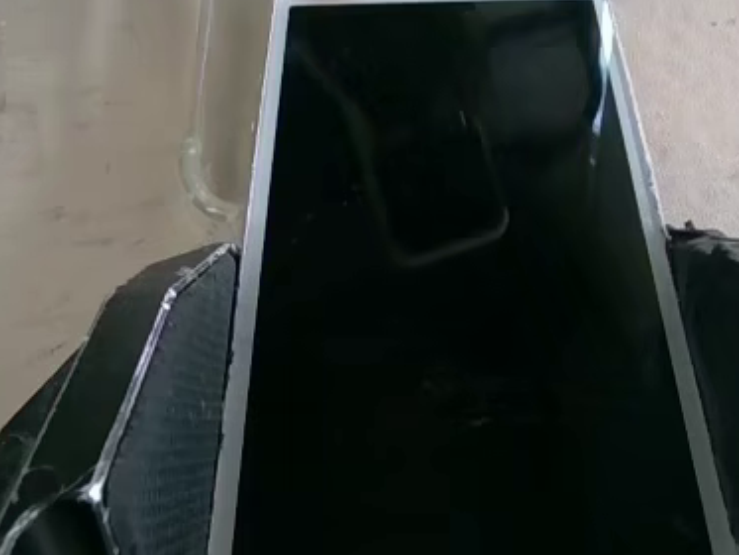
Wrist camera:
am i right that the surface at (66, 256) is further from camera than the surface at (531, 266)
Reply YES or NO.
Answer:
YES
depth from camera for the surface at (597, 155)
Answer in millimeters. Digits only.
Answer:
106
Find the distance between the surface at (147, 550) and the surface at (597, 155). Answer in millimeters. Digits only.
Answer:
74
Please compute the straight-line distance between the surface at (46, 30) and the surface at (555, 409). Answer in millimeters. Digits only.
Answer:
119
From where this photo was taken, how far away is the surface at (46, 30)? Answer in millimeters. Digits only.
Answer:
147
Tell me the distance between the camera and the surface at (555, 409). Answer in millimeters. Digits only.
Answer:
88
